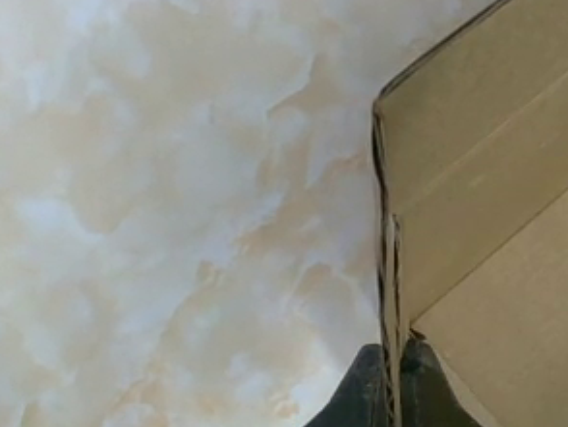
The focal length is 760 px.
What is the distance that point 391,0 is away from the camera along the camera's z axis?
10.38 inches

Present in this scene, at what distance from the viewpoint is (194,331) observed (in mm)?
254

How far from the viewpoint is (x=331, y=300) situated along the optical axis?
0.834 feet

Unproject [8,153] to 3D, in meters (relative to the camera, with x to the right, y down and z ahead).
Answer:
(-0.088, -0.019, 0.260)

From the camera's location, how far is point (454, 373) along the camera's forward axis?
248mm

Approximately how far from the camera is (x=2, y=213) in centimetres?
25.8

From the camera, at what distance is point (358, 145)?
259 millimetres

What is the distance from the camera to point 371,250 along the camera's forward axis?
256 mm

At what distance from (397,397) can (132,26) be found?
18.8cm

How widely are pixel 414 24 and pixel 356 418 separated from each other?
0.190m

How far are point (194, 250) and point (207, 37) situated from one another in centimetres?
7.1

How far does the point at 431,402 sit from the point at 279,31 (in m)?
0.182

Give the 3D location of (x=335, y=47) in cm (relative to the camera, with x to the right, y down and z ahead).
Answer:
(1.8, -5.6, 26.2)

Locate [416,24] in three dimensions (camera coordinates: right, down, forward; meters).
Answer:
(0.046, -0.065, 0.263)

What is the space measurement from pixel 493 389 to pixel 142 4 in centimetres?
17.5

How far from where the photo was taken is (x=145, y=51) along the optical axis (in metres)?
0.263

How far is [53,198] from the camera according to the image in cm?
25.9

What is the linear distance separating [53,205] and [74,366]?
0.172 ft
